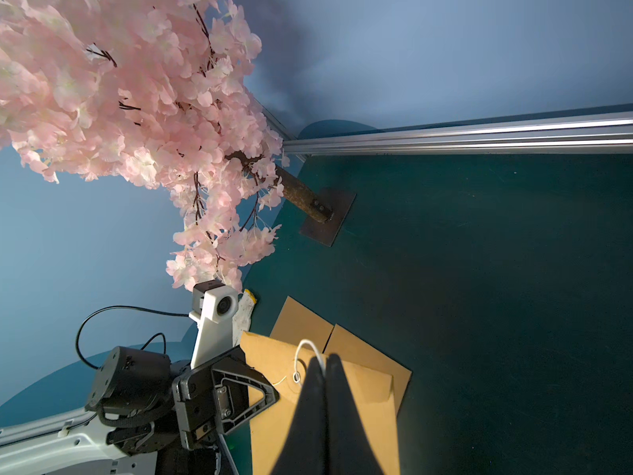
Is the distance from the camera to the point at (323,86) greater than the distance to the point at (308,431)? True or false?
True.

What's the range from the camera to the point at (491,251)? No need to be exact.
16 inches.

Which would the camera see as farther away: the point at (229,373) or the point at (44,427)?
The point at (44,427).

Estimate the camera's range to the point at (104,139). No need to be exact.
13 inches.

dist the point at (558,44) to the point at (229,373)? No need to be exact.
20 inches.

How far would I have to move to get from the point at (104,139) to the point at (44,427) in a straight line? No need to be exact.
15 inches.

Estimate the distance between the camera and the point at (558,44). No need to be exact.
12 inches.

